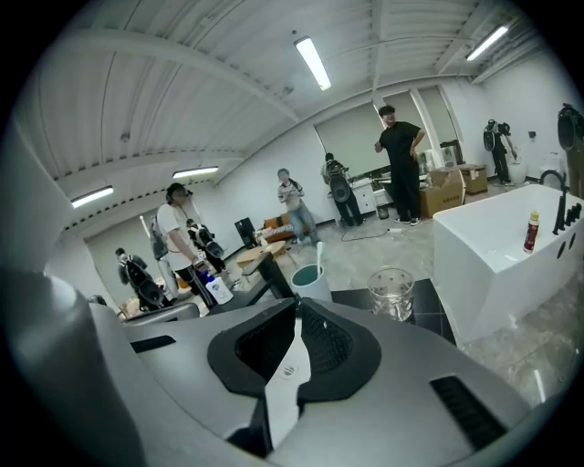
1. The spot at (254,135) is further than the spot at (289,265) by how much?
0.61 meters.
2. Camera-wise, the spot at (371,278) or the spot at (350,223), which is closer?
The spot at (371,278), I think.
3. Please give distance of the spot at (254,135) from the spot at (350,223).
Just about 3.16 meters.
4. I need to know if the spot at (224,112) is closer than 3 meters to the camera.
yes
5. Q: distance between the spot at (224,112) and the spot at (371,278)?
The distance is about 2.95 meters.
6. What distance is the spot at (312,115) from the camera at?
Close to 2.62 meters.
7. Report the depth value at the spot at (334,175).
Looks like 2.35 meters.
